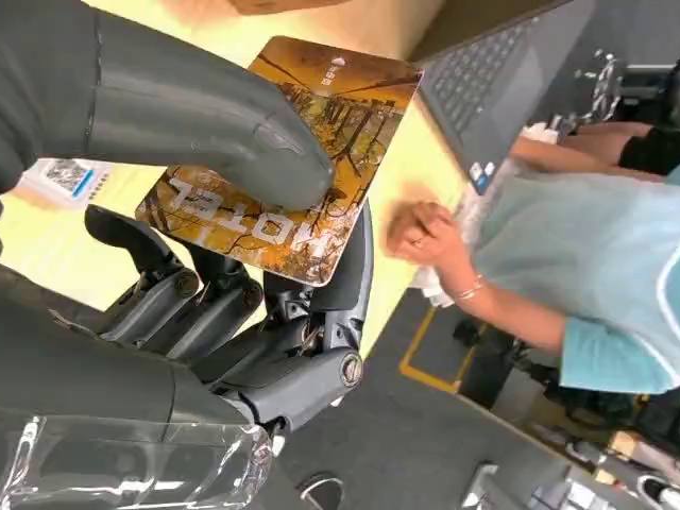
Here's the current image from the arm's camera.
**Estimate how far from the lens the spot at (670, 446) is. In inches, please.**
It's roughly 68.2 inches from the lens.

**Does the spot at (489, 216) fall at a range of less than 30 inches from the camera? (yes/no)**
No.

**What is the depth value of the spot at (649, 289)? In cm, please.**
It's about 74.6 centimetres away.

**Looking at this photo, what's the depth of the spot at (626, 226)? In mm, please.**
Approximately 775 millimetres.

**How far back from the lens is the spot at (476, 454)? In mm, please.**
About 3034 millimetres from the camera.

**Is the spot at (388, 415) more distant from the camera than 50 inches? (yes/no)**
Yes.

